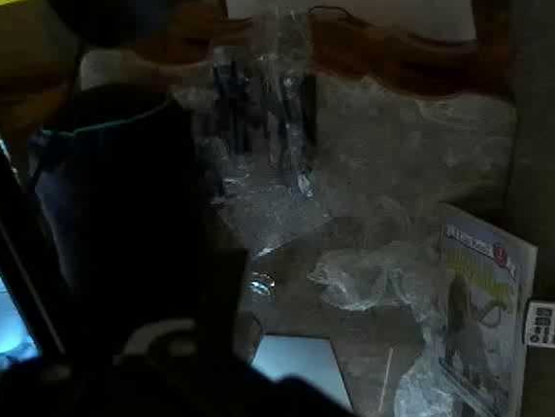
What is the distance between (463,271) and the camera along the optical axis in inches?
32.73

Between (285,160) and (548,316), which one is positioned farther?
(285,160)

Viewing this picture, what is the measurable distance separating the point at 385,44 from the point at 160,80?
306 mm

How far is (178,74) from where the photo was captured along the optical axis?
0.844m

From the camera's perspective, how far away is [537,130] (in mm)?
698

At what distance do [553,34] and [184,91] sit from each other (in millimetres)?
408

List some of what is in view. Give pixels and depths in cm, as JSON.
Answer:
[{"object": "table", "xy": [308, 315], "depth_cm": 96.5}, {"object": "thin book", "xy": [481, 304], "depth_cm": 80.8}]

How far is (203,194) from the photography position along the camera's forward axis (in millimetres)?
884

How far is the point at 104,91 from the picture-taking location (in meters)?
0.818

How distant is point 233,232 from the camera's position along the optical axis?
938 mm

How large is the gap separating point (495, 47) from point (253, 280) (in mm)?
457

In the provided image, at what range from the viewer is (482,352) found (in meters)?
0.824

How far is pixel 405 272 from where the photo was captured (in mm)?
885

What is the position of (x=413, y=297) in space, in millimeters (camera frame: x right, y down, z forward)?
(172, 112, 893)

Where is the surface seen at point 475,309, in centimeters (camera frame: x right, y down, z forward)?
(23.1, 11.7, 82.2)

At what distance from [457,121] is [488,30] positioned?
0.434 m

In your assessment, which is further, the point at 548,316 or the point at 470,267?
the point at 470,267

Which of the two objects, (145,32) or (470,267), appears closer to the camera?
(470,267)
